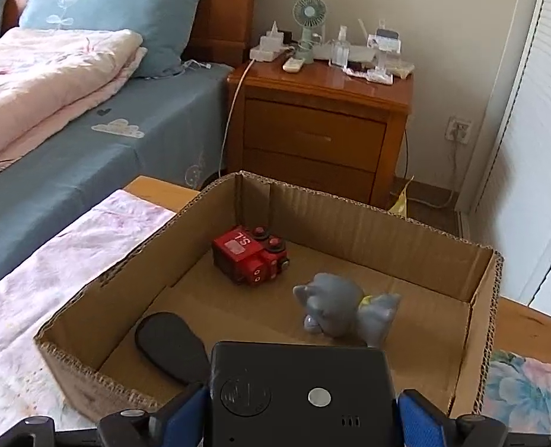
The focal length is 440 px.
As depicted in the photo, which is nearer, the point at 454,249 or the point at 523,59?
the point at 454,249

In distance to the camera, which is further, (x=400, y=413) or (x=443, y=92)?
(x=443, y=92)

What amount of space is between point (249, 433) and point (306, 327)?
0.21 metres

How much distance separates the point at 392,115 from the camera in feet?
3.46

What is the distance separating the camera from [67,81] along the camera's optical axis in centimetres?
88.4

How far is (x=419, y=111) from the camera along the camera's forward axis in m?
1.41

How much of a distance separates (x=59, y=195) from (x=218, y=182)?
0.41 meters

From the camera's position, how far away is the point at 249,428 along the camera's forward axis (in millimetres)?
112

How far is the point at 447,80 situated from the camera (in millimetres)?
1328

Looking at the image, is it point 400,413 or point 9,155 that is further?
point 9,155

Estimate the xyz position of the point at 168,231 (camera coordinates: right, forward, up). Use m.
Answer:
(-0.085, 0.343, -0.005)

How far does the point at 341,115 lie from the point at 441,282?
79.1 centimetres

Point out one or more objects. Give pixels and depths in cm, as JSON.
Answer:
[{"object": "open cardboard box", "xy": [489, 313], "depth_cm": 27.6}, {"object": "red toy vehicle", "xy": [249, 257], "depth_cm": 35.9}, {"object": "bed", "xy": [24, 124], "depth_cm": 78.5}, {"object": "wooden nightstand", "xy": [320, 124], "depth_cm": 112.4}]

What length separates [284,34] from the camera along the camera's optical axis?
128.5 cm

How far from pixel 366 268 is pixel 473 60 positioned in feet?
3.85

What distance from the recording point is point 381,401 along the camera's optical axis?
0.391ft

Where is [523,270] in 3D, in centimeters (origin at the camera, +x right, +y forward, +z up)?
(53.9, 85.6, -8.9)

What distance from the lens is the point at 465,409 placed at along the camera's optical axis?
22.2 cm
